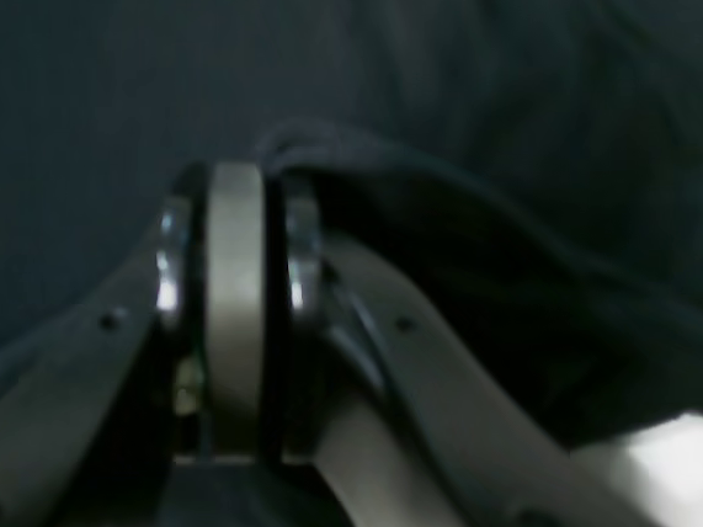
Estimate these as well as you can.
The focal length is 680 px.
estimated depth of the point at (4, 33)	27cm
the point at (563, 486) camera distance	6cm
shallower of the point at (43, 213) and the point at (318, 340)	the point at (318, 340)
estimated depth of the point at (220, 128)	23cm
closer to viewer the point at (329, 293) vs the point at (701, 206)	the point at (329, 293)
